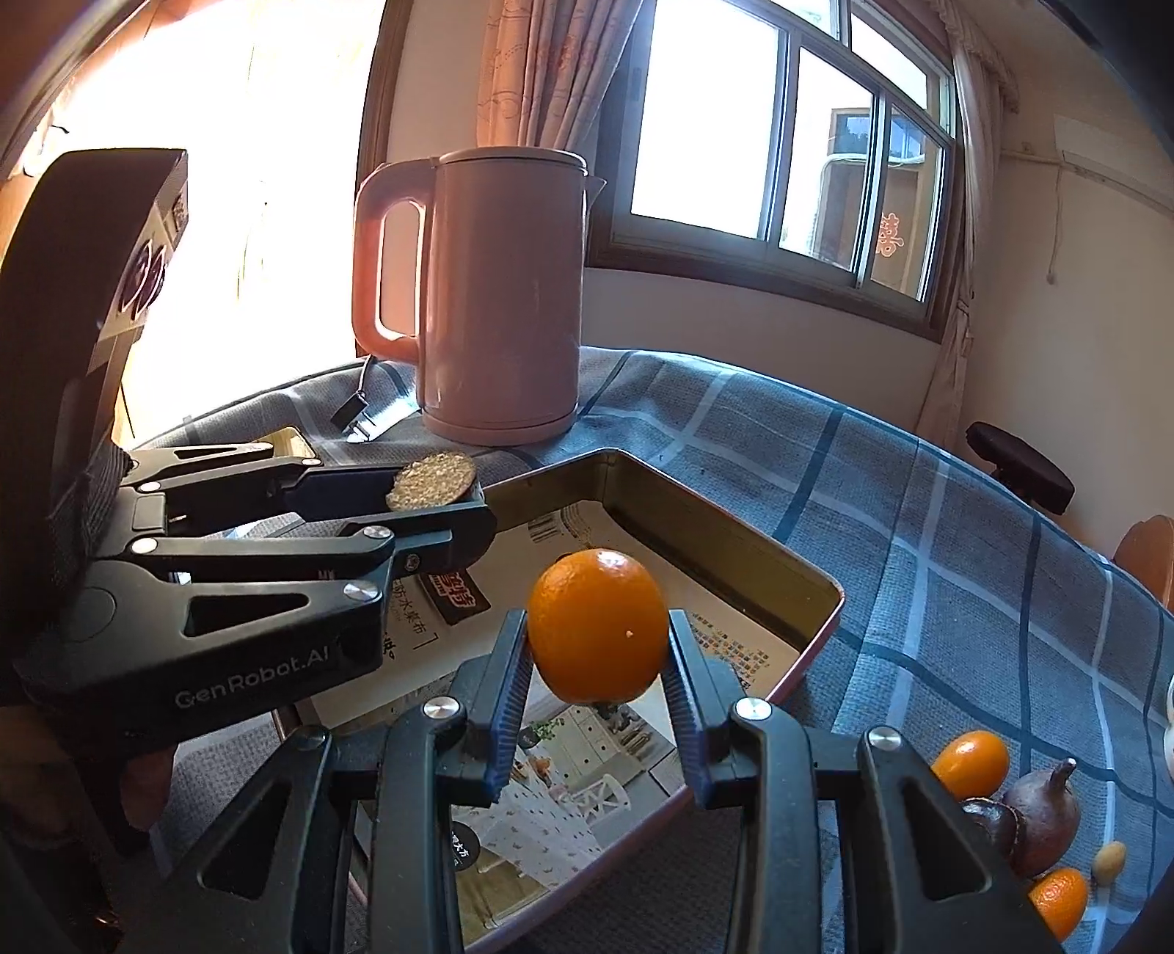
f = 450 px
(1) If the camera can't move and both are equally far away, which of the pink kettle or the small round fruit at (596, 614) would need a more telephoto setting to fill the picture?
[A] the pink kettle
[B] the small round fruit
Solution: B
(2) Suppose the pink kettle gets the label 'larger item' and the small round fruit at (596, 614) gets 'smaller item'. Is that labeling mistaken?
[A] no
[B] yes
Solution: A
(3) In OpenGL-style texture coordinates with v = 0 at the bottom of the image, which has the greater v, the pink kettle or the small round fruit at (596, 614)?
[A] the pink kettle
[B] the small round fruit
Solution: A
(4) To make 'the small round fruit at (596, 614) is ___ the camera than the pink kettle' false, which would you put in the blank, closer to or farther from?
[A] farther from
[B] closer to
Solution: A
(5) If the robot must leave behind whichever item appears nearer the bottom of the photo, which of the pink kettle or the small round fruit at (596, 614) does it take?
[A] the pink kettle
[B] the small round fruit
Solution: A
